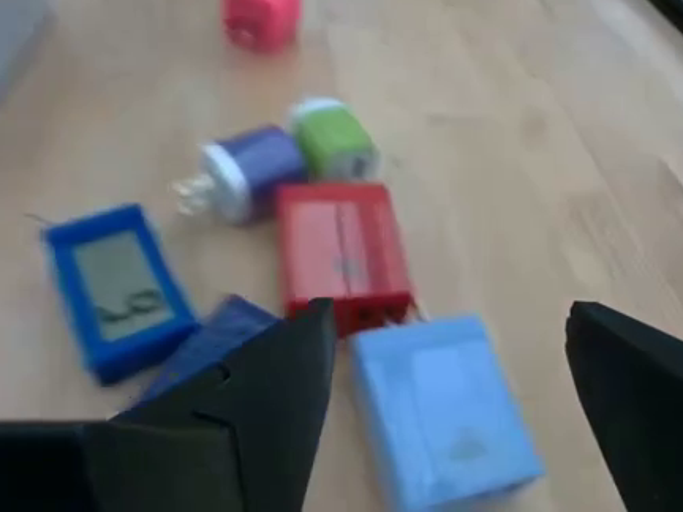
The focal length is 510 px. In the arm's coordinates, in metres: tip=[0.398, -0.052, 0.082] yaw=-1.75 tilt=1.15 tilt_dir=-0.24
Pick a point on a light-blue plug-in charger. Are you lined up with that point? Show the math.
Light-blue plug-in charger: at (448, 430)
Going straight down, the gripper lands at: (409, 429)
Offset right in the picture ≈ 0.012 m
Offset up in the picture ≈ 0.000 m
Picture right, in the arm's axes = (cos(yaw), sin(yaw)) = (cos(-1.75), sin(-1.75)) = (-0.178, -0.984)
Picture up, in the arm's axes = (-sin(yaw), cos(yaw)) = (0.984, -0.178)
Move = offset right × picture right + offset up × picture up = 0.012 × (-0.178, -0.984) + 0.000 × (0.984, -0.178) = (-0.002, -0.012) m
Goal = tip + move = (0.398, -0.052) + (-0.002, -0.012) = (0.396, -0.064) m
Distance to move = √((-0.002)² + (-0.012)²) = 0.012 m
Lined up (within 0.02 m)? 0.012 < 0.02, so yes
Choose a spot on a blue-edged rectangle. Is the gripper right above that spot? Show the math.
Blue-edged rectangle: at (128, 308)
Going straight down, the gripper lands at: (409, 429)
Offset right in the picture ≈ -0.094 m
Offset up in the picture ≈ 0.039 m
Picture right, in the arm's axes = (cos(yaw), sin(yaw)) = (cos(-1.75), sin(-1.75)) = (-0.178, -0.984)
Picture up, in the arm's axes = (-sin(yaw), cos(yaw)) = (0.984, -0.178)
Move = offset right × picture right + offset up × picture up = -0.094 × (-0.178, -0.984) + 0.039 × (0.984, -0.178) = (0.055, 0.086) m
Goal = tip + move = (0.398, -0.052) + (0.055, 0.086) = (0.453, 0.034) m
Distance to move = √(0.055² + 0.086²) = 0.102 m
Lined up (within 0.02 m)? 0.102 ≥ 0.02, so no
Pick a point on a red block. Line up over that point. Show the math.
Red block: at (342, 250)
Going straight down, the gripper lands at: (409, 429)
Offset right in the picture ≈ -0.025 m
Offset up in the picture ≈ 0.063 m
Picture right, in the arm's axes = (cos(yaw), sin(yaw)) = (cos(-1.75), sin(-1.75)) = (-0.178, -0.984)
Picture up, in the arm's axes = (-sin(yaw), cos(yaw)) = (0.984, -0.178)
Move = offset right × picture right + offset up × picture up = -0.025 × (-0.178, -0.984) + 0.063 × (0.984, -0.178) = (0.066, 0.013) m
Goal = tip + move = (0.398, -0.052) + (0.066, 0.013) = (0.464, -0.039) m
Distance to move = √(0.066² + 0.013²) = 0.067 m
Already lined up (within 0.02 m)? 0.067 ≥ 0.02, so no
